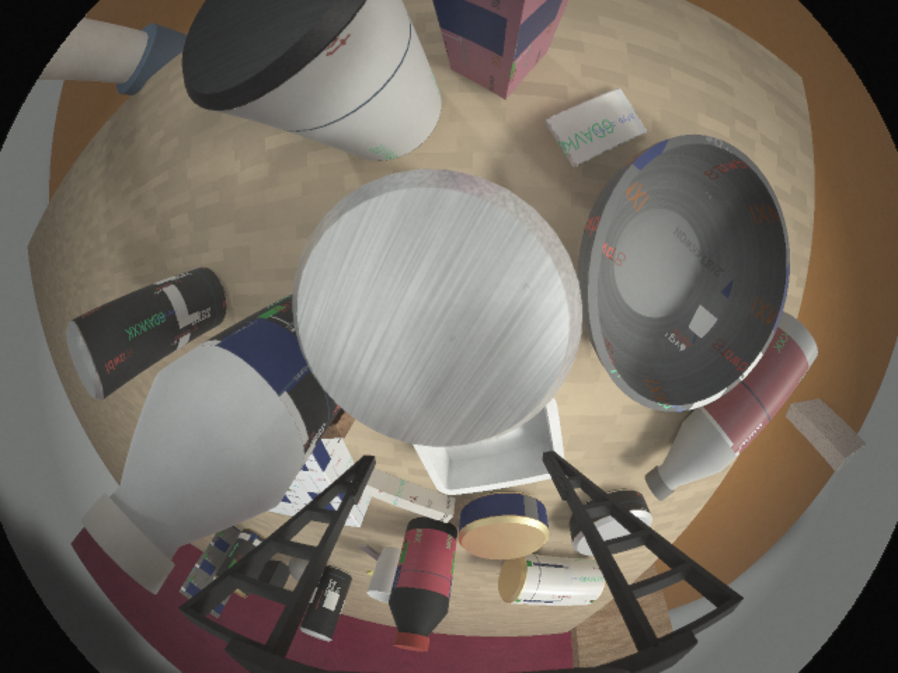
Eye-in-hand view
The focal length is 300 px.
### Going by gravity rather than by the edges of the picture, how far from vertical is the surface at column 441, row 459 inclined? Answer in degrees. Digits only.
1

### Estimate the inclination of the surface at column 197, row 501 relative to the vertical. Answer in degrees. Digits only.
28

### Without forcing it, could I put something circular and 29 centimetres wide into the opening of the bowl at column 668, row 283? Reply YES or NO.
NO.

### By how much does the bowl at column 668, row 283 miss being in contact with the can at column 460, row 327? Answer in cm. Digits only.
2

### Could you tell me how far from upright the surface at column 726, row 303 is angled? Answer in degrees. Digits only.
42

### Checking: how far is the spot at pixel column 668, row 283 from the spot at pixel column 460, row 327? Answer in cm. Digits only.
18

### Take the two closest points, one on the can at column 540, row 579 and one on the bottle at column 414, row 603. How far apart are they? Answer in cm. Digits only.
8

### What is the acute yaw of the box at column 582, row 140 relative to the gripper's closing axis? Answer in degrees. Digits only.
31

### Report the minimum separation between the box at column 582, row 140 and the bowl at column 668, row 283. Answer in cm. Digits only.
2

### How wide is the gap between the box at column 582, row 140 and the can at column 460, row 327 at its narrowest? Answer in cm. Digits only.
5

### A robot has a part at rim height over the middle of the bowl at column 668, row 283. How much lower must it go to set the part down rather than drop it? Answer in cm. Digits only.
5

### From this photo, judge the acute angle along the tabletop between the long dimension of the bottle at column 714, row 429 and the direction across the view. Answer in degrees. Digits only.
55

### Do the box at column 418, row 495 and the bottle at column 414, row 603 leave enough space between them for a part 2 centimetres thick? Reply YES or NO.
YES.

